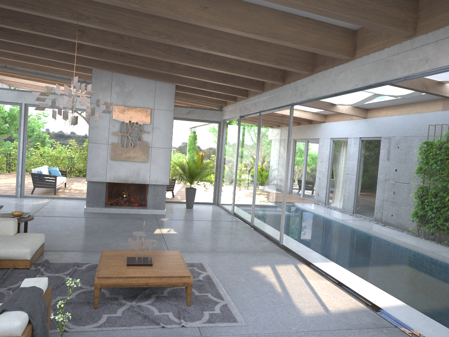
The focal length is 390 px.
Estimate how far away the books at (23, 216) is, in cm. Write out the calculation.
Edge pixels: (12, 217), (28, 212)
Actual size ≈ 27.5 cm
Size in pixels = √((28 − 12)² + (217 − 212)²) = 17 px
Depth = focal length × actual size / size in pixels = 390 × 27.5 / 17 = 630.9 cm
